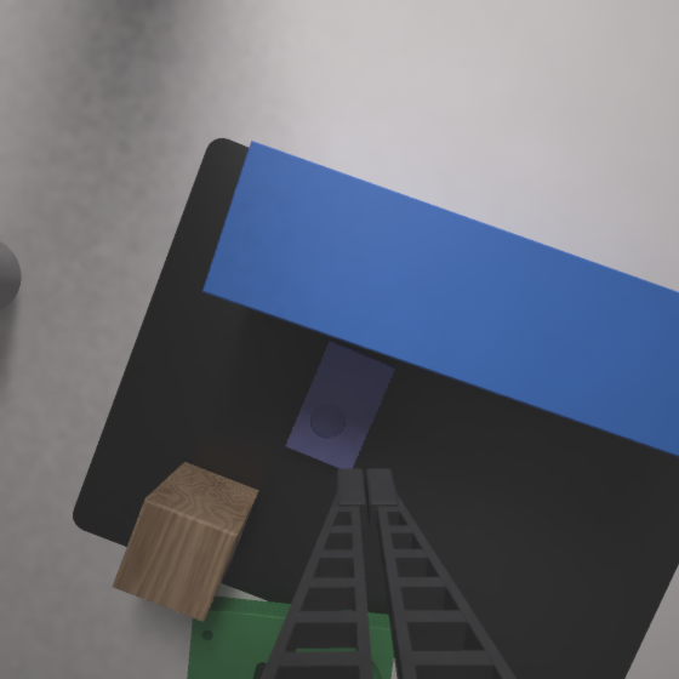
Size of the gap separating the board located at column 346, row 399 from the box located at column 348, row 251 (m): 0.006 metres
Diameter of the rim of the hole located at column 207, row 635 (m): 0.007 metres
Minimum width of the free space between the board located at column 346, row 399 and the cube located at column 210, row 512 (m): 0.036 metres
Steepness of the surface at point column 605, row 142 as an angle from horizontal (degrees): 0°
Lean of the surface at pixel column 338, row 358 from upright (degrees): 90°
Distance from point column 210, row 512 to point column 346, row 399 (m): 0.095 metres
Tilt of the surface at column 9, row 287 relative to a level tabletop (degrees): 86°
